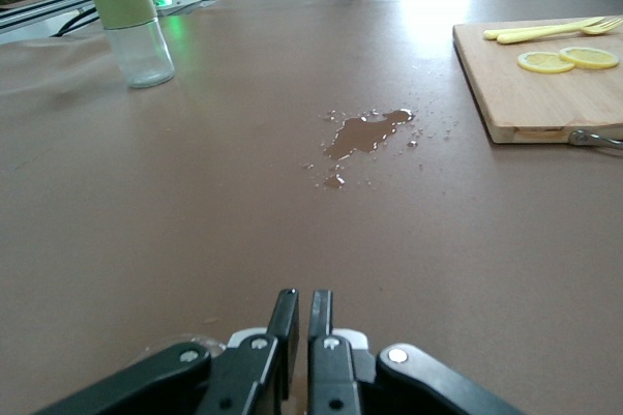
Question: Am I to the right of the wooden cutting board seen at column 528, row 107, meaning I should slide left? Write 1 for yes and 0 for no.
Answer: 0

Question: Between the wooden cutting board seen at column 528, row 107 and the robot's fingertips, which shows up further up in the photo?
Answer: the wooden cutting board seen at column 528, row 107

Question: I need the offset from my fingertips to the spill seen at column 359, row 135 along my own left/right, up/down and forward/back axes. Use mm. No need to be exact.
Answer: 38 to the right, 66 up and 231 forward

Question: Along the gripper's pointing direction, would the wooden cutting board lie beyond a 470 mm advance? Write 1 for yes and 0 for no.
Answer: 0

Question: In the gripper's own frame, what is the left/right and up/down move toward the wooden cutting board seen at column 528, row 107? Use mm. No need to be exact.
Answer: 189 to the right and 92 up

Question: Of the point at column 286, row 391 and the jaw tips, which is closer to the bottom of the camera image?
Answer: the point at column 286, row 391

